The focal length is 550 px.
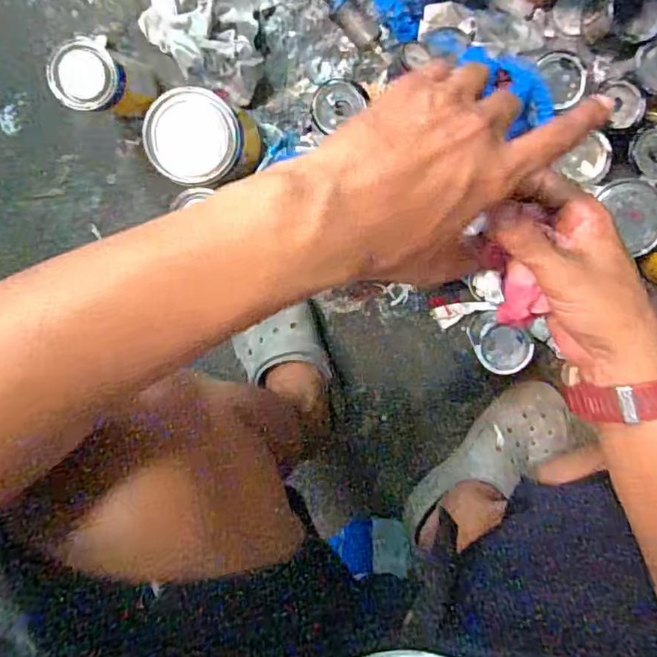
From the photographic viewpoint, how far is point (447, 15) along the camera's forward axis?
59.7 cm

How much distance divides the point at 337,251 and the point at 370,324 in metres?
0.530

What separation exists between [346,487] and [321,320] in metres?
0.228

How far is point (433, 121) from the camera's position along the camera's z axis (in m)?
0.250

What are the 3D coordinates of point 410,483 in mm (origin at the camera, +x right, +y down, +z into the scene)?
(117, 208, 789)

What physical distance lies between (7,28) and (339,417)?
0.677 meters

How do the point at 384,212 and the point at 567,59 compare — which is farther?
the point at 567,59

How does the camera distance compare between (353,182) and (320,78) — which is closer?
(353,182)

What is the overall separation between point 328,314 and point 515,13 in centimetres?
46.8

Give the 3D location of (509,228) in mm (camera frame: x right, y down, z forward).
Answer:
(105, -58, 302)

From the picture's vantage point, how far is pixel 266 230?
235 mm

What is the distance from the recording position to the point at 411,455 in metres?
0.793

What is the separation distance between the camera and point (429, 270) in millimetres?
289

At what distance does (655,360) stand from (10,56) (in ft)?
2.683

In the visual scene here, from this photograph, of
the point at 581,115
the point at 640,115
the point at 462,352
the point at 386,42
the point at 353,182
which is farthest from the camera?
the point at 462,352

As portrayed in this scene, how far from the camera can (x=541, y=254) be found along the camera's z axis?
30.6 centimetres

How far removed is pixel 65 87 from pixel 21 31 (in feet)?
0.642

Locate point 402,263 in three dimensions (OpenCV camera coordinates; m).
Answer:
(0.038, -0.033, 0.270)

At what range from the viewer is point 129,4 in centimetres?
68.3

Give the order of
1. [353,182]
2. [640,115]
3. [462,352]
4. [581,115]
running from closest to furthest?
[353,182] < [581,115] < [640,115] < [462,352]

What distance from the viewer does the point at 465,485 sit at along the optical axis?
0.711m

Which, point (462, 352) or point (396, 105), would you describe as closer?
point (396, 105)

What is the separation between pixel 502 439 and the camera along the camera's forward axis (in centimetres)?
72.5
